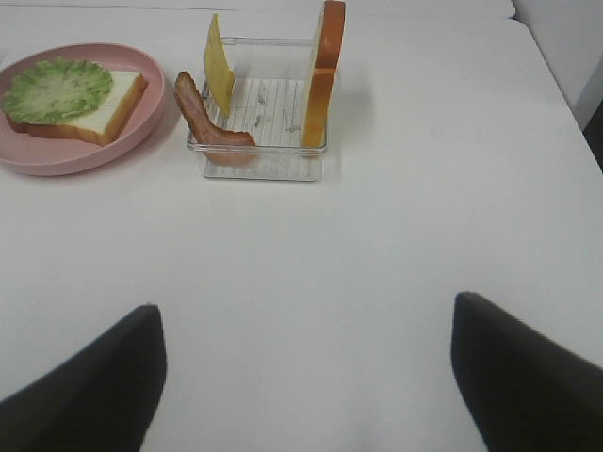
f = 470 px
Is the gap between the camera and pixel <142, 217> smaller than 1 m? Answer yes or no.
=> Yes.
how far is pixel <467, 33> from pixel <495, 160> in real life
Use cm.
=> 24.4 cm.
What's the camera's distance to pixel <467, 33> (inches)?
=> 25.4 in.
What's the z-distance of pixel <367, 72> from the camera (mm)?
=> 591 mm.
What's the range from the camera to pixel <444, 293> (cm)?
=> 39.4 cm.
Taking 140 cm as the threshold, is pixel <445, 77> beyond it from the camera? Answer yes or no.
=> No.
